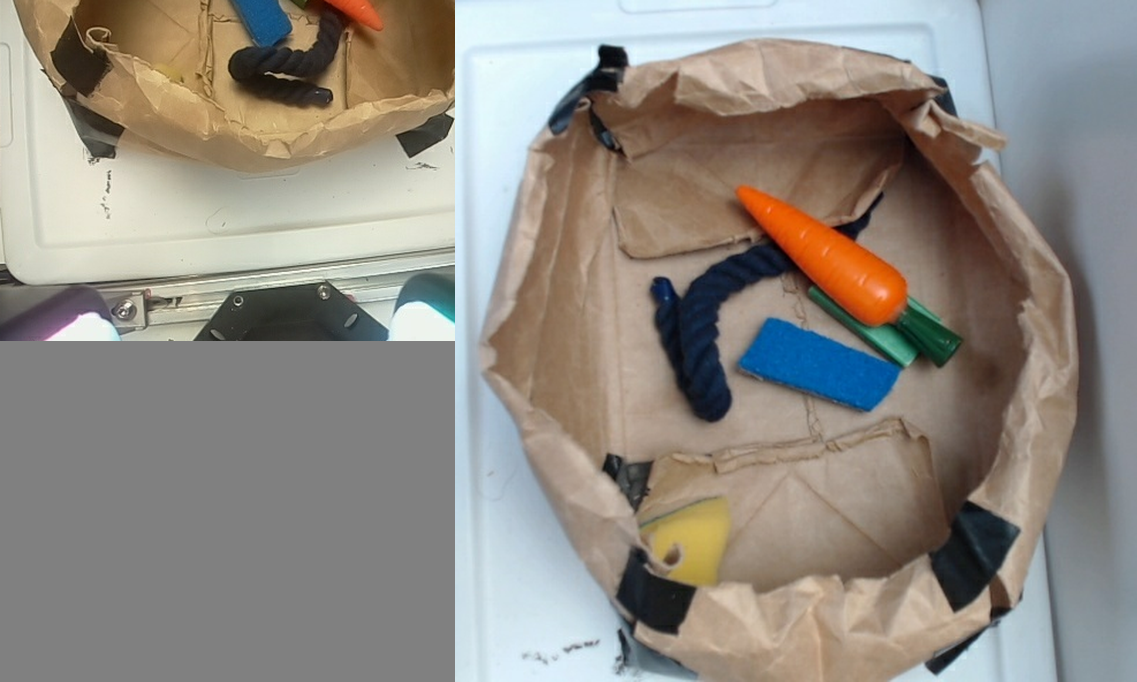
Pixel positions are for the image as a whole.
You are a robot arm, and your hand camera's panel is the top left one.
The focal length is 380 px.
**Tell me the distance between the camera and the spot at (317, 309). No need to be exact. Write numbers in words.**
Two hundred fifty-two millimetres.

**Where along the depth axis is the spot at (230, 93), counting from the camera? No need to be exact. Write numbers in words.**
Two hundred eighty-two millimetres.

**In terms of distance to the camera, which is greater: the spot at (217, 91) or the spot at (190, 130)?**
The spot at (217, 91).

